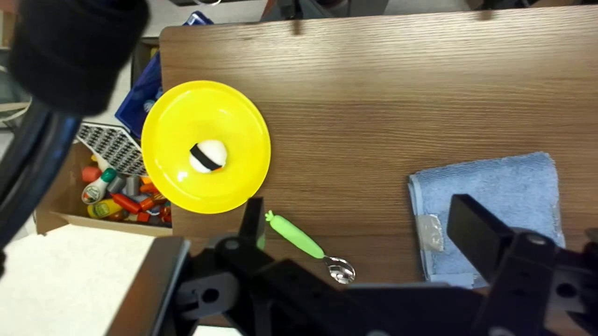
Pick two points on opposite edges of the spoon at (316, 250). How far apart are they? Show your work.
Physical size ≈ 15.5 cm
Endpoints: (269, 211), (352, 280)
Size in the image = sqrt((352 - 269)^2 + (280 - 211)^2) = 108 px
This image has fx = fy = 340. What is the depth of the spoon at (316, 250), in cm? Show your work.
Depth = focal length * physical size / size in the image = 340 * 15.5 / 108 = 48.8 cm
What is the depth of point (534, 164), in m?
0.416
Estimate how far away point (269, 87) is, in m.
0.467
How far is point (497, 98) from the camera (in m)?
0.430
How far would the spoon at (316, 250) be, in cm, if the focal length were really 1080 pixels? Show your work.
Depth = focal length * physical size / size in the image = 1080 * 15.5 / 108 = 155.0 cm
